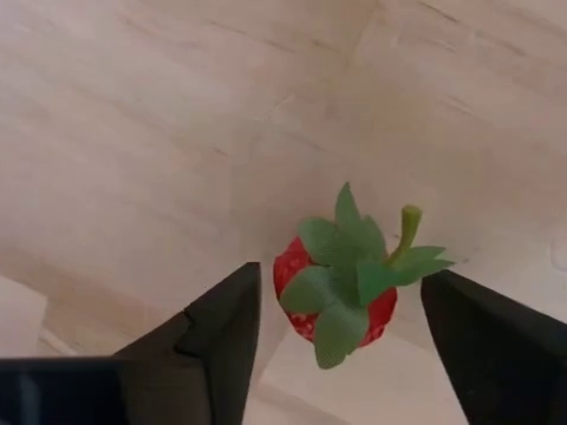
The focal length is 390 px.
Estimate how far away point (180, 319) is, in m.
0.072
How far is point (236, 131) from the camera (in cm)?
10.6
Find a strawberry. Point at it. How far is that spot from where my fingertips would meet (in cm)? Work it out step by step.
Where the fingertips would meet: pixel (338, 281), depth ≈ 10.9 cm
Strawberry: pixel (338, 289), depth ≈ 9.2 cm
Forward = object depth − fingertip depth = 9.2 − 10.9 = -1.7 cm
Right of the fingertips ≈ -0.2 cm
Down from the fingertips ≈ -0.1 cm
Distance = √(forward² + right² + down²) = √((-1.7)² + (-0.2)² + (-0.1)²) = 1.7 cm
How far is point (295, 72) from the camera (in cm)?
9.9
